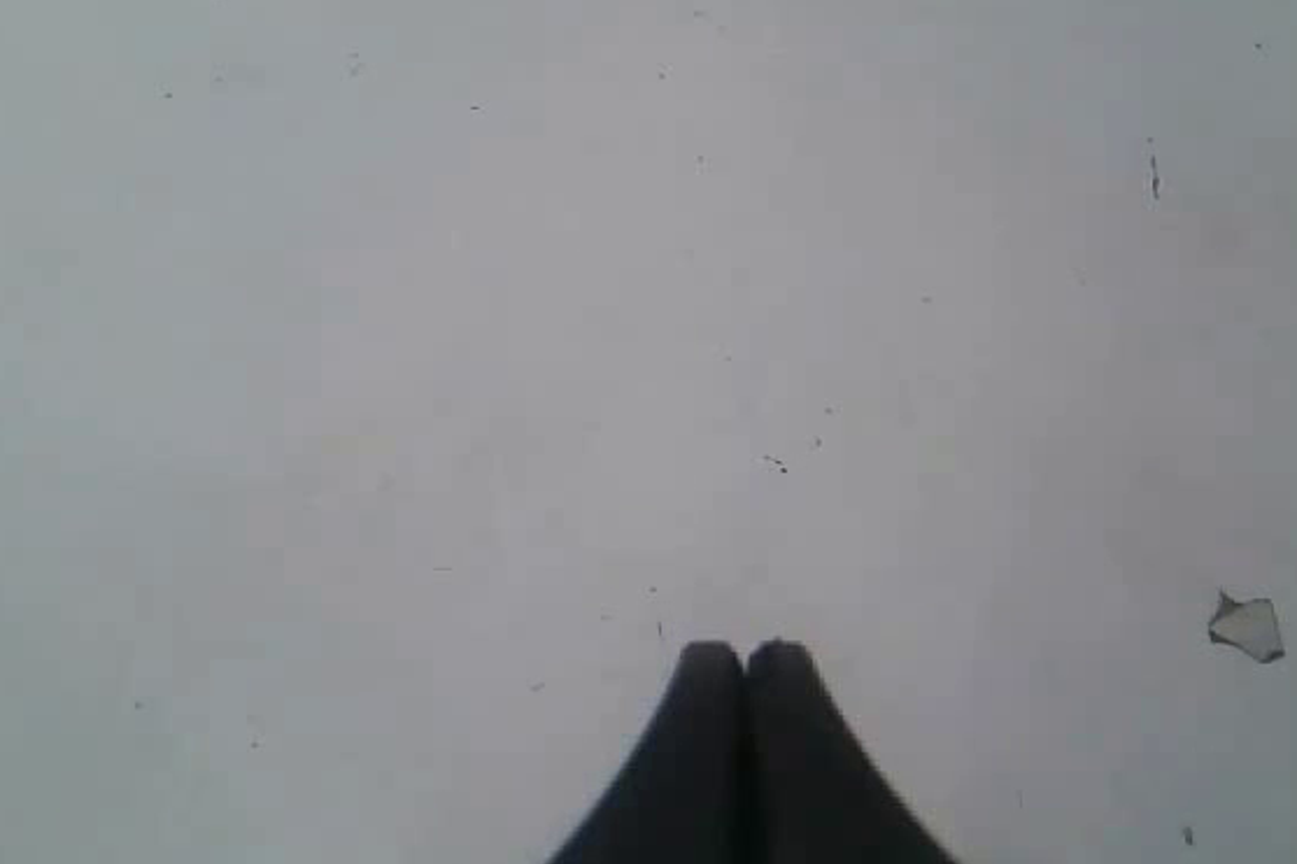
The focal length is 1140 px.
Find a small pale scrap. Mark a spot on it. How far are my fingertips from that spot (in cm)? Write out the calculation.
Where the fingertips would meet: at (743, 726), depth ~ 12.0 cm
Small pale scrap: at (1246, 625), depth ~ 31.9 cm
Ahead = object depth - fingertip depth = 31.9 - 12.0 = 19.9 cm
Right of the fingertips ~ 14.2 cm
Down from the fingertips ~ 2.5 cm
Straight-line distance = sqrt(ahead**2 + right**2 + down**2) = sqrt(19.9**2 + 14.2**2 + 2.5**2) = 24.6 cm
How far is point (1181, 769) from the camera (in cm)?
28.9
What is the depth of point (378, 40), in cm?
45.7
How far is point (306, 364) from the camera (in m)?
0.35
